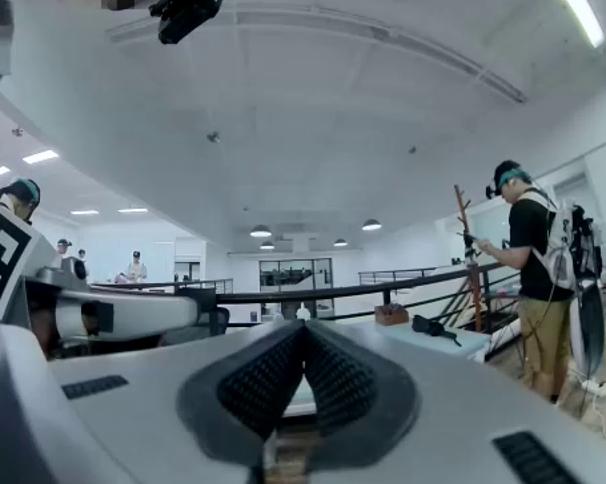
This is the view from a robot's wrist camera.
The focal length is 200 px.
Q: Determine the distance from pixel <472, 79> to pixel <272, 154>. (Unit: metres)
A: They're about 3.766 metres apart.
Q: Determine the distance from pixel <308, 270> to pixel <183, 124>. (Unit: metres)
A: They're about 6.267 metres apart.
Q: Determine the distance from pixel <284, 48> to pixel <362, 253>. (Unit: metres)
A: They're about 7.196 metres apart.
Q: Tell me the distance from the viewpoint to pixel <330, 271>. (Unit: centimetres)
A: That's 774.5 centimetres.
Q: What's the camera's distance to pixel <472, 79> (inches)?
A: Its depth is about 66.7 inches.
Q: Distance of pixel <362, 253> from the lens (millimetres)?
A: Approximately 7853 millimetres.
